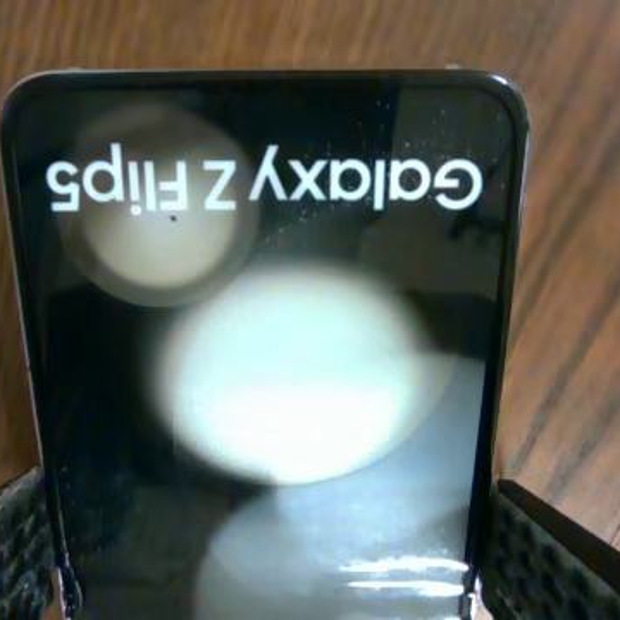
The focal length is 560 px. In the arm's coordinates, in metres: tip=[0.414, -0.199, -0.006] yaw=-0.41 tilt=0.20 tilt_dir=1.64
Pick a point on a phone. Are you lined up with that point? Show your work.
Phone: pixel (266, 214)
Where the gripper would land: (274, 508)
Gap right in the image ~ 0.000 m
Gap up in the image ~ 0.051 m
Image right, in the arm's axes = (cos(yaw), sin(yaw)) = (cos(-0.41), sin(-0.41)) = (0.917, -0.399)
Image up, in the arm's axes = (-sin(yaw), cos(yaw)) = (0.399, 0.917)
Move = gap right * image right + gap up * image up = 0.000 * (0.917, -0.399) + 0.051 * (0.399, 0.917) = (0.020, 0.047) m
New position = tip + move = (0.414, -0.199) + (0.020, 0.047) = (0.434, -0.152) m
Length of the move = sqrt(0.020**2 + 0.047**2) = 0.051 m
Lined up (within 0.02 m)? 0.051 >= 0.02, so no
